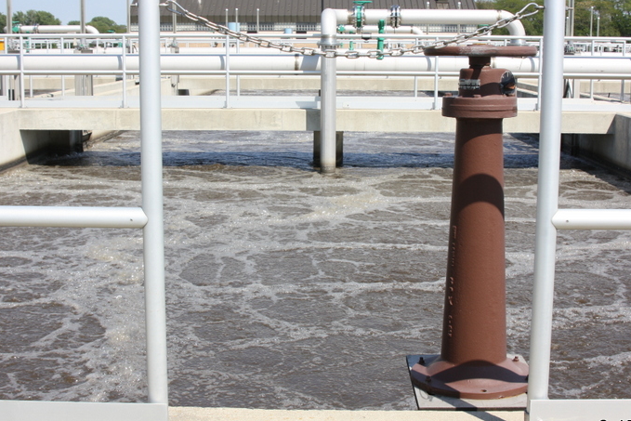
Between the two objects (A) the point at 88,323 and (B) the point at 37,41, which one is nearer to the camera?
(A) the point at 88,323

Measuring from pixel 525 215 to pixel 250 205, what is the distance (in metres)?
3.01

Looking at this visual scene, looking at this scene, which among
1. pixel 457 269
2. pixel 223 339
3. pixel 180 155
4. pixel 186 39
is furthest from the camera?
pixel 186 39

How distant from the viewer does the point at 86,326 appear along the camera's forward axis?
5070 millimetres

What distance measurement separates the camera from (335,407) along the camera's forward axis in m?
3.85

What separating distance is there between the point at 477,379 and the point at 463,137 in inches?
34.8

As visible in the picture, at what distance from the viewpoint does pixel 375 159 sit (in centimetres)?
1276

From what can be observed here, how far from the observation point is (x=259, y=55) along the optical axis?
12374mm

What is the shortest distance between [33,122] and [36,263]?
17.2 feet

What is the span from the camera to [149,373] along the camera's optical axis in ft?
7.37

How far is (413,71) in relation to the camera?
13297mm

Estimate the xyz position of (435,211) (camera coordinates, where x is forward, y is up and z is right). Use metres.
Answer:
(8.84, -0.01, 1.30)

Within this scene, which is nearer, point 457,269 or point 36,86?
point 457,269

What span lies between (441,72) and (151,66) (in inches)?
447

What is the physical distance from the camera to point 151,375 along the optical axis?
7.34 feet

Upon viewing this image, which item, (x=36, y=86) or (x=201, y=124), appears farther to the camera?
(x=36, y=86)

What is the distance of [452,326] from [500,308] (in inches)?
7.5

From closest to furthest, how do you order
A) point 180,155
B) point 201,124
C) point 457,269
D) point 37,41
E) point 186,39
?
point 457,269, point 201,124, point 180,155, point 186,39, point 37,41

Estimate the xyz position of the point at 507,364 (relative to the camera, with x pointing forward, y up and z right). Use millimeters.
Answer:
(3037, -575, 717)

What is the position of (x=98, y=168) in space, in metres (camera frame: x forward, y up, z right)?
(11.76, 0.60, -3.14)

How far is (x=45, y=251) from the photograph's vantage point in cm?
701

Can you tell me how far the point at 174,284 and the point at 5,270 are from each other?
56.1 inches

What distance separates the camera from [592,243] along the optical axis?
7.46m
